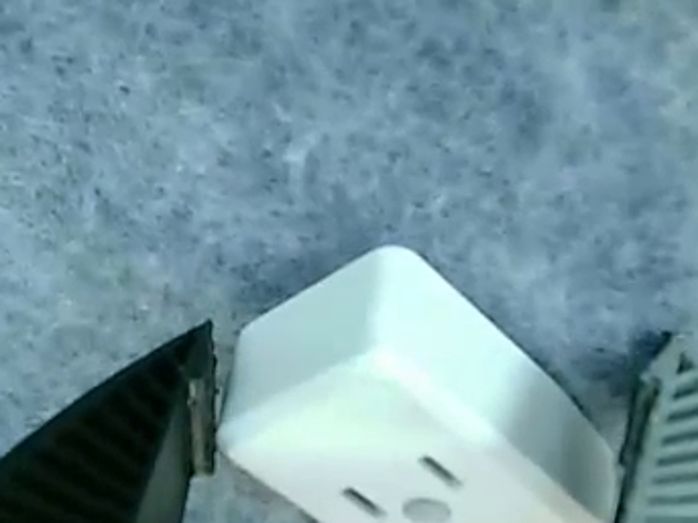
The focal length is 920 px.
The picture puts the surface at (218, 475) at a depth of 14 centimeters.
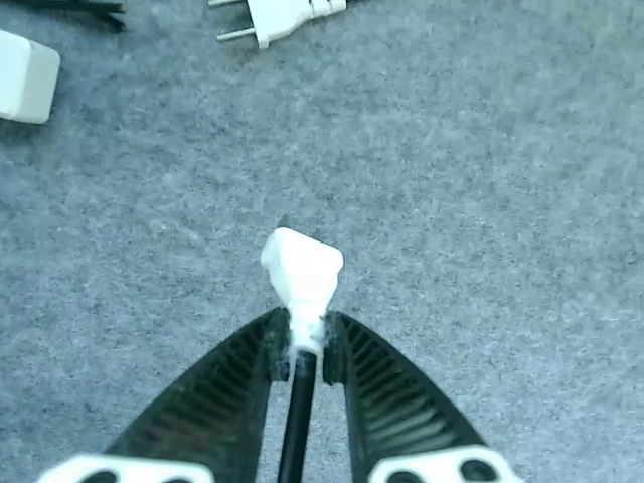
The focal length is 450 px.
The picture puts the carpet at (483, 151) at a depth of 20 centimeters.
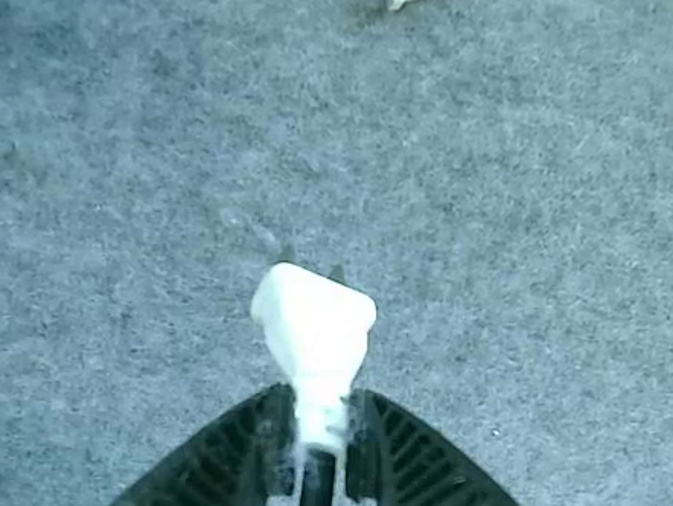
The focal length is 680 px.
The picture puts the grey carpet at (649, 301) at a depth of 24 centimeters.
